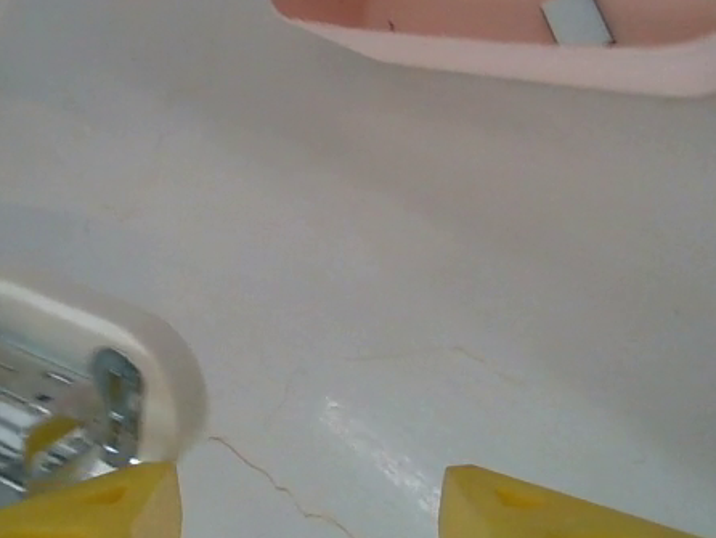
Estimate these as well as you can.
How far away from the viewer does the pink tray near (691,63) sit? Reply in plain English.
Relative to the camera, the pink tray near (691,63) sits at a depth of 130 mm.
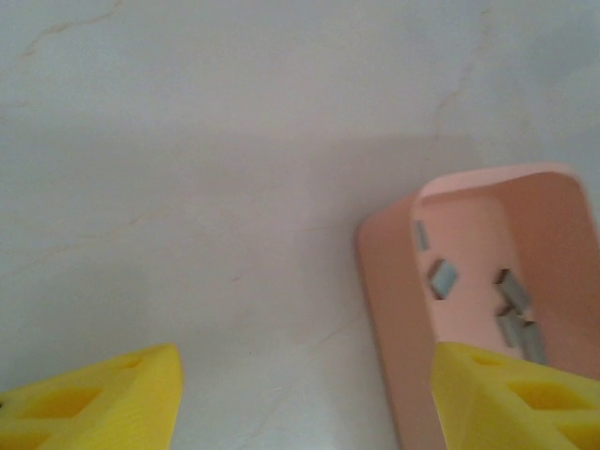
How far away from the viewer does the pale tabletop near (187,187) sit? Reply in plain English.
Relative to the camera, the pale tabletop near (187,187) sits at a depth of 140 mm.
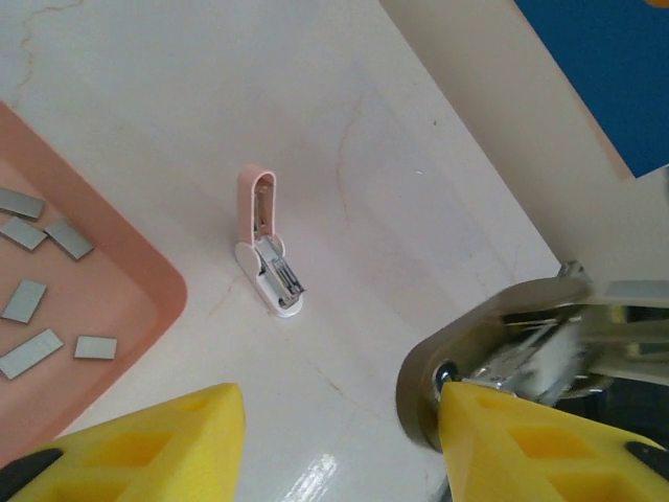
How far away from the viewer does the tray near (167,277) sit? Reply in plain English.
Relative to the camera, the tray near (167,277) sits at a depth of 243 mm.
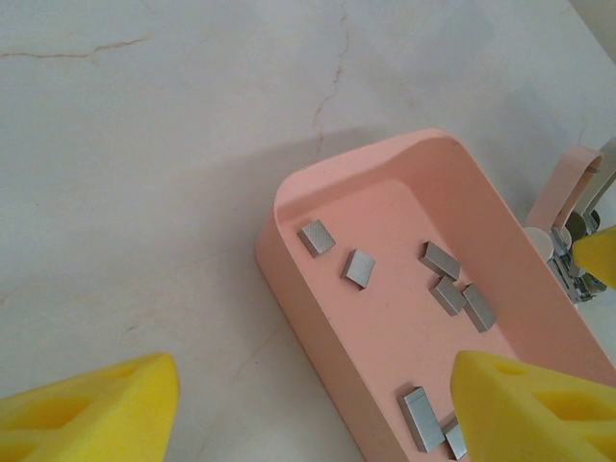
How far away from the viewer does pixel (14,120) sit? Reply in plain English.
Relative to the camera, pixel (14,120) sits at a depth of 154 mm.
